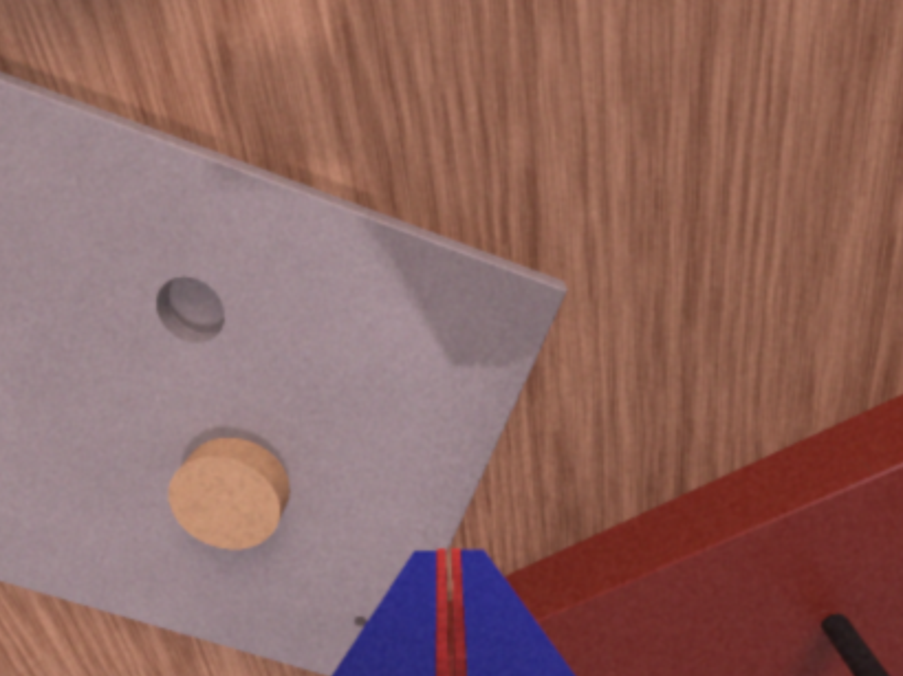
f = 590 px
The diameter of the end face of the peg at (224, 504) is 2.9 cm.
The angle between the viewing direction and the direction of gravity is 21 degrees.
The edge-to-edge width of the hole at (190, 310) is 1.6 cm.
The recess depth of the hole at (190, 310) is 0.6 cm.
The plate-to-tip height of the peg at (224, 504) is 0.9 cm.
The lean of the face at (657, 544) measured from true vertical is 0 degrees.
